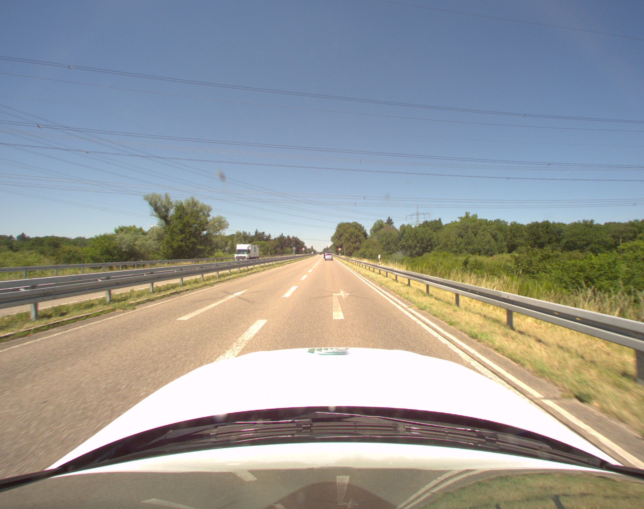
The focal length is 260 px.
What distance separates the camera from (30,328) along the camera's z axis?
5.33 metres

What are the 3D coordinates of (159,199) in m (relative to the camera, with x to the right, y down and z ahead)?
(-35.03, -11.66, 55.28)

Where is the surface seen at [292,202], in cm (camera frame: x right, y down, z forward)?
(-520, -919, 4582)

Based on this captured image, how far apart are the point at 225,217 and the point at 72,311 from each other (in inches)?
2297

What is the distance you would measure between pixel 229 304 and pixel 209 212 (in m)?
64.2

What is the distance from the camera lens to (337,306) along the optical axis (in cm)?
736

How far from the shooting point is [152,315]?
668 centimetres

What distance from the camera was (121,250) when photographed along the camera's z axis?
1819 inches

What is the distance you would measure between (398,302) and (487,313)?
2.32m

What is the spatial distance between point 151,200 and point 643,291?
217ft

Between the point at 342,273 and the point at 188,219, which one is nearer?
the point at 342,273

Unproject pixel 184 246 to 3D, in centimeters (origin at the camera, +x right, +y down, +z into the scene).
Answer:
(-2688, -152, 5038)

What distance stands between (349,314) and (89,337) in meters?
5.34

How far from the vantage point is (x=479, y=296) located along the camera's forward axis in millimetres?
5567

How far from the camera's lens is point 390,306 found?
23.5 ft

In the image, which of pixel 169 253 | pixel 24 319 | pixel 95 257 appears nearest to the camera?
pixel 24 319

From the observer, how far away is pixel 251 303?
316 inches

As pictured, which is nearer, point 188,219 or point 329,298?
point 329,298

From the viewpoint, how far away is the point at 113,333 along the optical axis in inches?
205

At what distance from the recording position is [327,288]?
1109 centimetres

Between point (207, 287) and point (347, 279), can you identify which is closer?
point (207, 287)

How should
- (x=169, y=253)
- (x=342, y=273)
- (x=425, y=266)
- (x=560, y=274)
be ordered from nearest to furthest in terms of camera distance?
(x=560, y=274) < (x=425, y=266) < (x=342, y=273) < (x=169, y=253)

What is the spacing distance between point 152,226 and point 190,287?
56.7m
